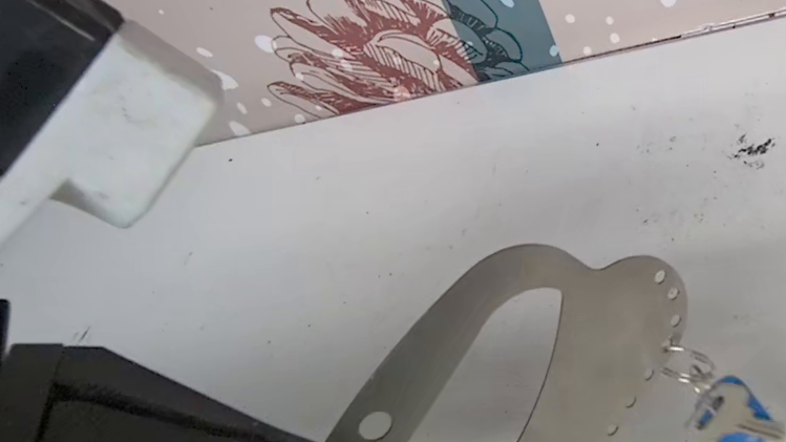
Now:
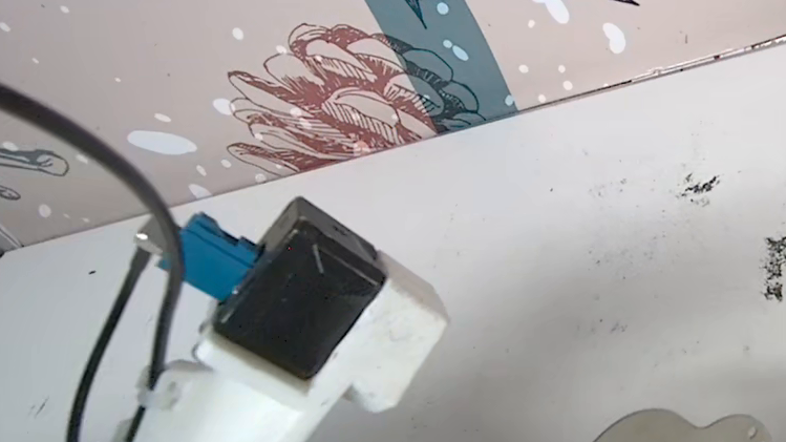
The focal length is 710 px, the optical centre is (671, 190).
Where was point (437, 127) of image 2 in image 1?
[478, 75]
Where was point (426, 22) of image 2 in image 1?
out of view
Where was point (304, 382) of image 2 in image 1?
moved
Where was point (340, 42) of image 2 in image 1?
out of view
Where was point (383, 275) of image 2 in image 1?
moved
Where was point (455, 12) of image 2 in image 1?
out of view
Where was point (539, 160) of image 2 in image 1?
[585, 113]
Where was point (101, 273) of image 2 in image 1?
hidden
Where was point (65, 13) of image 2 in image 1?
out of view
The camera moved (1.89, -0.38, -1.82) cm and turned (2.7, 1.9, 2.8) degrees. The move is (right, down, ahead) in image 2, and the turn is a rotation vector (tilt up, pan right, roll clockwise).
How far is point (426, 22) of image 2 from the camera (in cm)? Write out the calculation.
Same point in image 1: out of view, so can't triangulate
Depth ≈ 63.0 cm
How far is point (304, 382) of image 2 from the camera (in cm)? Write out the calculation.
Same point in image 1: it moved, so can't triangulate
Depth ≈ 16.7 cm
